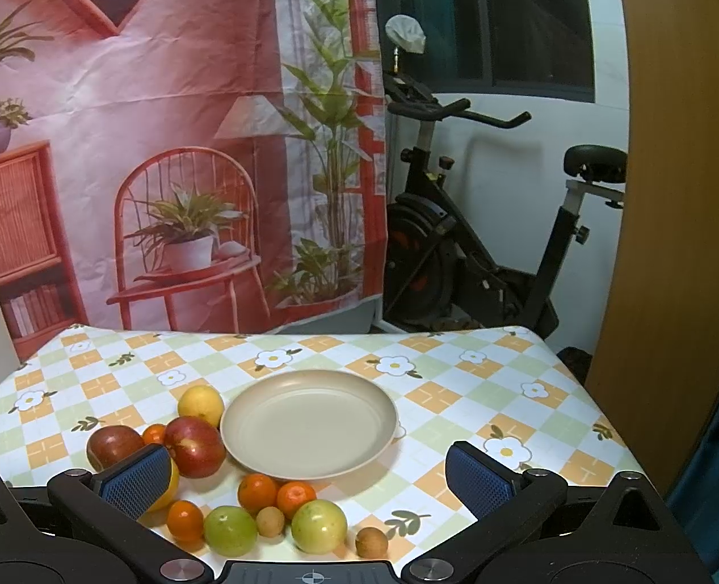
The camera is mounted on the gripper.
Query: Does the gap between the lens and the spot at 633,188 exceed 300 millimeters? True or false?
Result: True
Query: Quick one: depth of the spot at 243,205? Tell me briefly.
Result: Its depth is about 1145 millimeters.
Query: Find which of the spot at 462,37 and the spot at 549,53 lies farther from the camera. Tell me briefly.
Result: I'd go with the spot at 462,37.
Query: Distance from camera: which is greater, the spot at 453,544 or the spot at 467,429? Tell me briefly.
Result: I'd go with the spot at 467,429.
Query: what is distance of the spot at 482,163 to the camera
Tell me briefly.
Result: It's 1581 millimeters away.
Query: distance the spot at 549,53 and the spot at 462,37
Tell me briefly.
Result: Somewhere around 473 millimeters.
